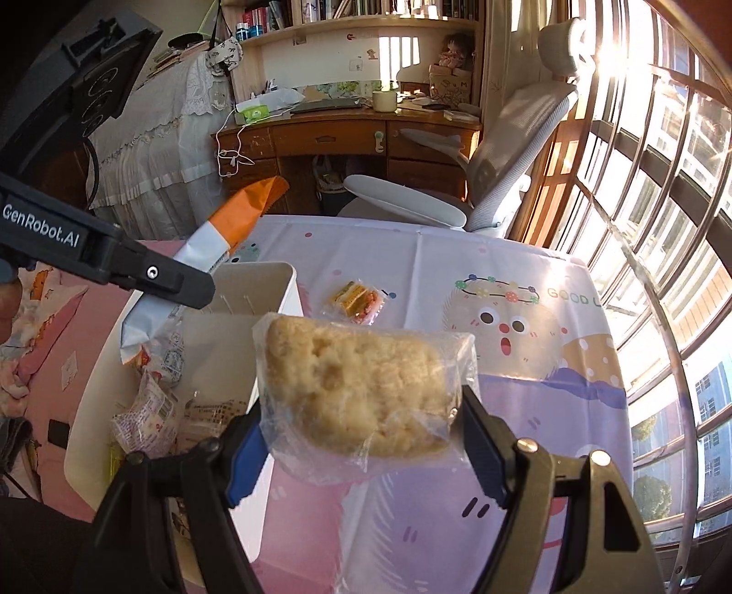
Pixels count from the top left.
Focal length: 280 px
Question: Point to a rice cake, then give the depth in cm.
Answer: (357, 384), 10.0 cm

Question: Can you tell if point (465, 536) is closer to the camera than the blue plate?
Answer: No blue plate in view

Question: Work out how far point (366, 314) is from the camera's viewpoint. (in cm)
Answer: 33.2 cm

